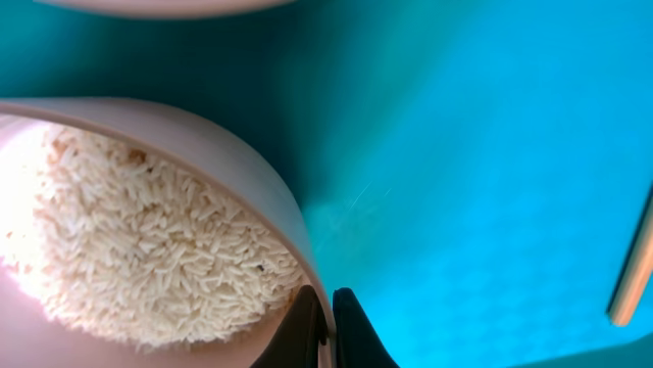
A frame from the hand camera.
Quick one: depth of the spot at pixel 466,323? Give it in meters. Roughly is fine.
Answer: Somewhere near 0.16 meters.
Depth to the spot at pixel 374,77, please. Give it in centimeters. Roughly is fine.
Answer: Maybe 9 centimeters.
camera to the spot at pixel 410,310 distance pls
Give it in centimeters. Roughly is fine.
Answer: The spot at pixel 410,310 sits about 15 centimeters away.
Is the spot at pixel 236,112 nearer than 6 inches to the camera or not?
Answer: Yep.
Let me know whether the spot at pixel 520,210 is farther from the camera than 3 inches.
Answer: Yep.
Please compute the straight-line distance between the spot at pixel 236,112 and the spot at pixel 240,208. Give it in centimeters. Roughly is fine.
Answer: About 3 centimeters.
